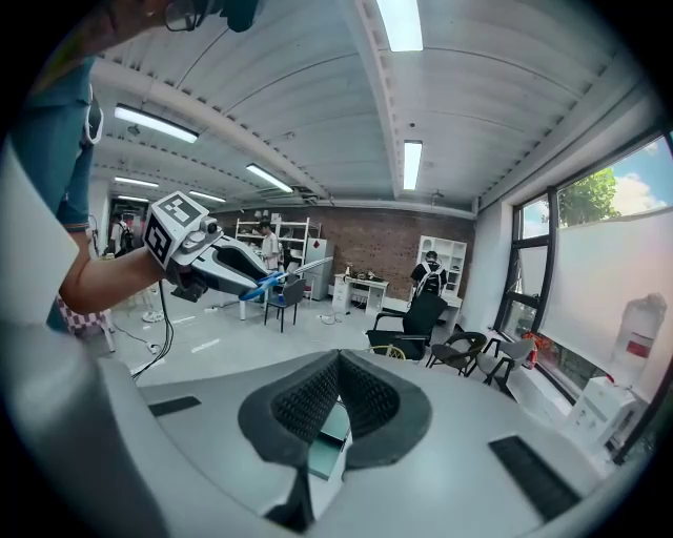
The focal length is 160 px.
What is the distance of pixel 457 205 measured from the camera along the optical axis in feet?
11.314

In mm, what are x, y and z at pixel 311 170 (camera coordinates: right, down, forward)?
(-619, -2308, 3291)

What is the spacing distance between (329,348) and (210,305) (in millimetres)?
2621

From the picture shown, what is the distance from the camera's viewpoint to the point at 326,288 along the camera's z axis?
4578mm

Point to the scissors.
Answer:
[277, 278]

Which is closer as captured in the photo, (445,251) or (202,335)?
(202,335)

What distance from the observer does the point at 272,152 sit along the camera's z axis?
2.527 meters

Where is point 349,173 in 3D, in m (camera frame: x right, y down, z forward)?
(0.247, -2.179, 3.250)

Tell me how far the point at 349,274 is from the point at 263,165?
135.12 inches

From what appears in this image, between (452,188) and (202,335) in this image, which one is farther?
(452,188)

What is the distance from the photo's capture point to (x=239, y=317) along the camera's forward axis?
2574 millimetres

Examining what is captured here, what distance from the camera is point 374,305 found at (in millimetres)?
3797

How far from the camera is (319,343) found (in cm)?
229.3

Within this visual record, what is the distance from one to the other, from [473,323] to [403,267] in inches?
83.96

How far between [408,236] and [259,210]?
17.165ft

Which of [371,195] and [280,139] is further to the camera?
[371,195]

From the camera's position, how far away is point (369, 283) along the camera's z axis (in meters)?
3.747

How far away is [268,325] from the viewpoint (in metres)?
2.546
